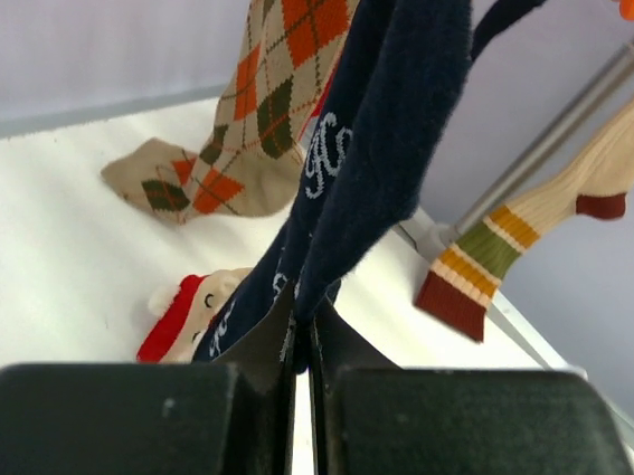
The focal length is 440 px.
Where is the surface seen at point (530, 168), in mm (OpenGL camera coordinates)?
(193, 63, -397)

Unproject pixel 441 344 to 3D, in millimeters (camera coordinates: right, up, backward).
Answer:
(107, -93, -378)

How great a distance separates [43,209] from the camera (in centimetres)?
29.6

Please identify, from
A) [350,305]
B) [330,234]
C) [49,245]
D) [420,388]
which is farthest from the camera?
[350,305]

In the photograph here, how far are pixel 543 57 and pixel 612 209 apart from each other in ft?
0.52

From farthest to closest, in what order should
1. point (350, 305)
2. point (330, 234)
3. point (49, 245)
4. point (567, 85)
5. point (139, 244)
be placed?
point (567, 85) > point (350, 305) > point (139, 244) > point (49, 245) > point (330, 234)

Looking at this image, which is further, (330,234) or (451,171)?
(451,171)

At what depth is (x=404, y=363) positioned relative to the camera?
34.5 centimetres

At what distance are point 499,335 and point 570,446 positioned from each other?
16.83 inches

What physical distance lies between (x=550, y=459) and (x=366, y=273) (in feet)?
1.21

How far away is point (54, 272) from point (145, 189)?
0.10 m

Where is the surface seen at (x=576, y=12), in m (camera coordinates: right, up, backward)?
(0.227, 0.196, -0.384)

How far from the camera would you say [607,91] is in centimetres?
34.4

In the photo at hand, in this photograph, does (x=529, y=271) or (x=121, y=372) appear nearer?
(x=121, y=372)

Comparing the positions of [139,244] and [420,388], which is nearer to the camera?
[420,388]

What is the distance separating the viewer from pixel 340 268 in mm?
89

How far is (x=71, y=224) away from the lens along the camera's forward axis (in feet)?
0.97

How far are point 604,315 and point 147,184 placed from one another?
0.47 metres

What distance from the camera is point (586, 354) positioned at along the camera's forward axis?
1.597 ft

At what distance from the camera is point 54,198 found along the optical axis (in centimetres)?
30.5

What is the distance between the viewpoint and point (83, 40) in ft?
1.16

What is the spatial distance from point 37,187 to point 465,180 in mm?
405

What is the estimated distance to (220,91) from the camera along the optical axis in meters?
0.50
